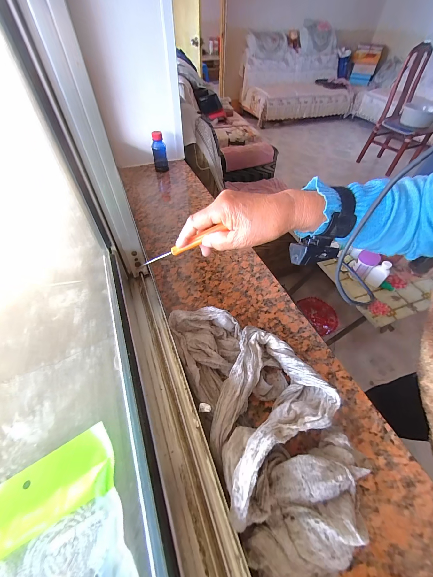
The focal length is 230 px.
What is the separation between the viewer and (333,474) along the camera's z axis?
217mm

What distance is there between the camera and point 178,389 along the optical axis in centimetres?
28.1

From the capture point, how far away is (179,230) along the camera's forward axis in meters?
0.515

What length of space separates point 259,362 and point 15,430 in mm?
298

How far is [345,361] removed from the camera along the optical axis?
1.211 m

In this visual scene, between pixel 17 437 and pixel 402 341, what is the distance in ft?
4.601

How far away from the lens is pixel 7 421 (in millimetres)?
274

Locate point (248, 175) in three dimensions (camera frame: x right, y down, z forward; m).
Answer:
(0.211, -0.743, 1.501)

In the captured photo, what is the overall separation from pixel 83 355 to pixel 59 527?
17.5 centimetres

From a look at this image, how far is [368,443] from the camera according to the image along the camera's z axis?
0.878 ft

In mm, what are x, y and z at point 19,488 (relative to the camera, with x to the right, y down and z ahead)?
(-192, 196, 224)

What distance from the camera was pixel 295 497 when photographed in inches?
8.22

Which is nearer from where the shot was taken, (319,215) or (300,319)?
(319,215)

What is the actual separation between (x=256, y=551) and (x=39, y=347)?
350mm

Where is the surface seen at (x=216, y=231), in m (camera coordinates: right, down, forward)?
(0.000, -0.072, 0.290)

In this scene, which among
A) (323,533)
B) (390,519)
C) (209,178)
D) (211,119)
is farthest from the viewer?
(211,119)

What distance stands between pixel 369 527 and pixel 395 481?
54mm

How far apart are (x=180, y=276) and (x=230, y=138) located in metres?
2.212

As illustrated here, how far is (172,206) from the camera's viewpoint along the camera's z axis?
22.71 inches

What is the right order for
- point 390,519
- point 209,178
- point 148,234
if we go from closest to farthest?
point 390,519 → point 148,234 → point 209,178

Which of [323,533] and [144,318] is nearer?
[323,533]

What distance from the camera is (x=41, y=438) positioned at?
26.2cm

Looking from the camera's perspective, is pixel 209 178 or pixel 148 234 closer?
pixel 148 234
